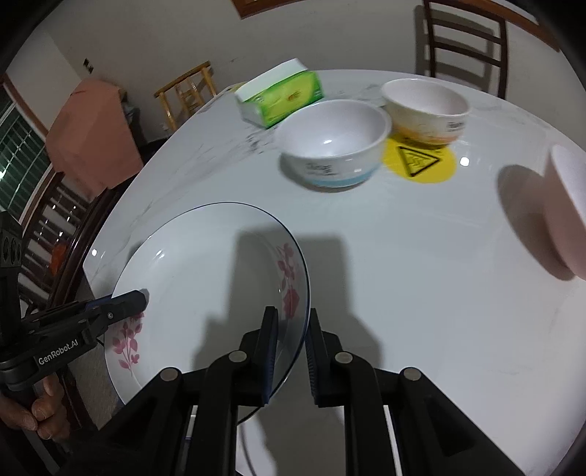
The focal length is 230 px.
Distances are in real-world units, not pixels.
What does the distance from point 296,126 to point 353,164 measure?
0.095 metres

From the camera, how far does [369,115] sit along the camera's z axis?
0.646ft

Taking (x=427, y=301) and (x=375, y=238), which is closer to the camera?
(x=427, y=301)

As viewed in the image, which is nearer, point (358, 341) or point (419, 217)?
point (358, 341)

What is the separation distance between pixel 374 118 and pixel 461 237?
147 millimetres

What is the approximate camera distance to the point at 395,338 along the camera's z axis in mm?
148

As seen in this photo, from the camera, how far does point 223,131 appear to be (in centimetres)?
38.9

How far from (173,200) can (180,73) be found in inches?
58.99

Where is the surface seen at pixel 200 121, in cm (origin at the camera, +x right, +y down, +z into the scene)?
(-23.0, -34.4, 48.0)

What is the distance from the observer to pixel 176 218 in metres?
0.173

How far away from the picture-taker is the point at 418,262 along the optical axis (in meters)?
0.167

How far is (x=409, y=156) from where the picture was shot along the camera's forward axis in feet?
0.725

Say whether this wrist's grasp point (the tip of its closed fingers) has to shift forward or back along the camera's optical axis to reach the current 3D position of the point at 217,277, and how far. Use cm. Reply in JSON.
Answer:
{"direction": "forward", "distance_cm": 3.2}

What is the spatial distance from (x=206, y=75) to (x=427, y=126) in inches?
52.52

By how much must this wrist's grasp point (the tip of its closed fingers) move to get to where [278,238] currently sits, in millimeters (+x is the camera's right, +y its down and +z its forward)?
(-8, -45, 11)

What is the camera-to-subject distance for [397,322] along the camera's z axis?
15.3 cm

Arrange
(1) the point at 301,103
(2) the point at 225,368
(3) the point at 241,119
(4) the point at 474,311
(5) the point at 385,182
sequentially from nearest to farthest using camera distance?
(2) the point at 225,368, (4) the point at 474,311, (5) the point at 385,182, (1) the point at 301,103, (3) the point at 241,119

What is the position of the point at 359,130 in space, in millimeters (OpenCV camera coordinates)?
(81, -141, 222)

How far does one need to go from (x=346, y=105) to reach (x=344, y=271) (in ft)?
0.609

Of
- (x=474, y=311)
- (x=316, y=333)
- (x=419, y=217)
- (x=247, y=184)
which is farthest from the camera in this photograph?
(x=247, y=184)

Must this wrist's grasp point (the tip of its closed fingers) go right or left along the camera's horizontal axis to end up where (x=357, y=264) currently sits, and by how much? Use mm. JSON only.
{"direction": "right", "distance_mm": 57}

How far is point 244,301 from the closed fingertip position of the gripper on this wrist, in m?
0.036

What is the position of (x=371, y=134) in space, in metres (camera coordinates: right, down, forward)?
(0.091, -0.131, 0.212)

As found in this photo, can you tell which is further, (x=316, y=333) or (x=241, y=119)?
(x=241, y=119)

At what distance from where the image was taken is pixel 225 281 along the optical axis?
15.8cm

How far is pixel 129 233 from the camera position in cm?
34.0

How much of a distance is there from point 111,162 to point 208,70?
3.973ft
